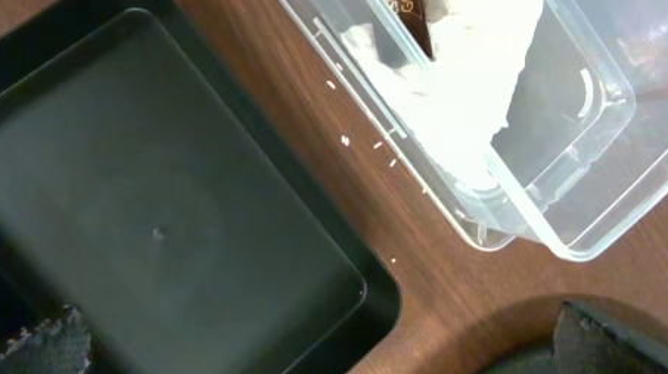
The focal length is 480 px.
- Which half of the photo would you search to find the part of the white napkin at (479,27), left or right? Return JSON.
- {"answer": "right"}
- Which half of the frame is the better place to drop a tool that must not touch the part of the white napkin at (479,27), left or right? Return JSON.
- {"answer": "left"}
